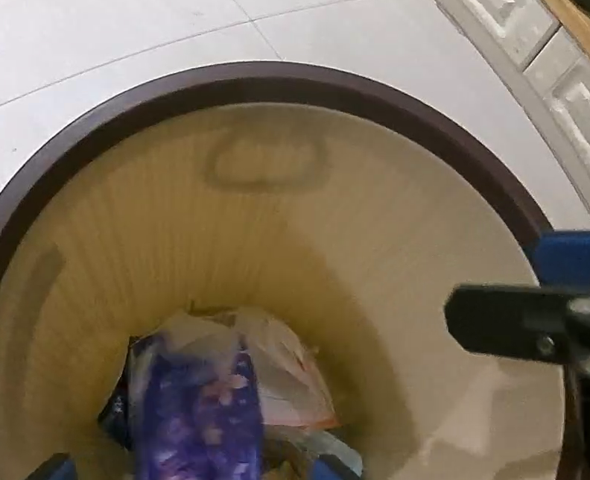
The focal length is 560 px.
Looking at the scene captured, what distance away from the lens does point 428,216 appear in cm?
26.7

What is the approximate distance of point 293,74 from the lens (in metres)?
0.22

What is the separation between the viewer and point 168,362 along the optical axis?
12.25 inches

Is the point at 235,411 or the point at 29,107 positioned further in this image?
the point at 29,107

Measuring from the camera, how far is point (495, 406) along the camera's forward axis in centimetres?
25.4

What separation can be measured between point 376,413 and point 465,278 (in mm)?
141

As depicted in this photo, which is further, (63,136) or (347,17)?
(347,17)

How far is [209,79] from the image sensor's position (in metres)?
0.21

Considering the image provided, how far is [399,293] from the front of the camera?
0.32m

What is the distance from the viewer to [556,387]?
216 mm

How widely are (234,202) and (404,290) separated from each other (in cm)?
10.8

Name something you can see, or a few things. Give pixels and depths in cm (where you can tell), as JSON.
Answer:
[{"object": "clear plastic bag", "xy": [281, 367]}, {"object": "purple flowered wrapper", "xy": [196, 434]}, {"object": "round bin", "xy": [62, 181], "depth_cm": 19.1}]

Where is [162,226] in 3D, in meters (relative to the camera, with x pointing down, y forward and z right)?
(-0.007, 0.273, -0.065)

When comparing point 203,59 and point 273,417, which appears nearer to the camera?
point 273,417

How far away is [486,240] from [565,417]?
8.6cm

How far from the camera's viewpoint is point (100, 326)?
283 millimetres

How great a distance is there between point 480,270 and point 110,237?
174 mm

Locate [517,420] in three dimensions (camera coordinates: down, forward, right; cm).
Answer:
(7.8, 23.6, 10.7)
